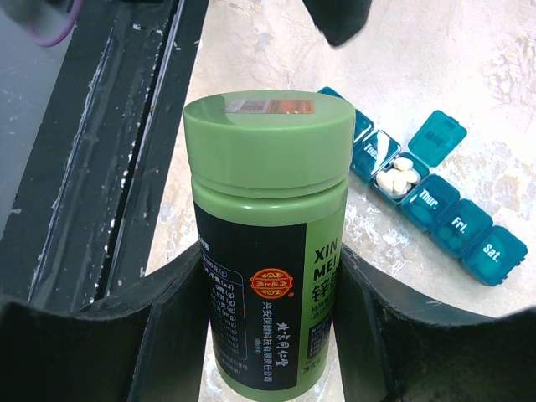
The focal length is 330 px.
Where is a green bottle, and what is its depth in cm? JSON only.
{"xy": [260, 209], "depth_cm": 8.6}
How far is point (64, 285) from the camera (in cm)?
29.6
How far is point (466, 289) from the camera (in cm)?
25.1
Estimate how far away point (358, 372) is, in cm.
9.4
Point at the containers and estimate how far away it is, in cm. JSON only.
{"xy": [435, 209], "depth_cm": 24.7}
